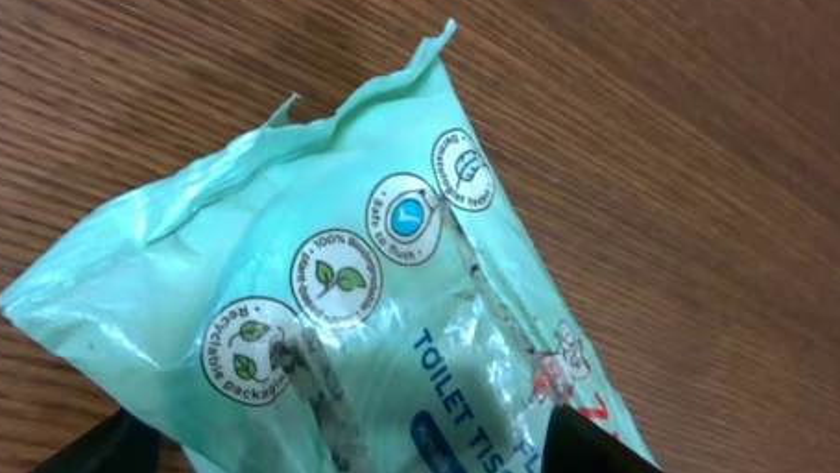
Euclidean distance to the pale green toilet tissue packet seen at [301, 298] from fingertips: 2.4 cm.
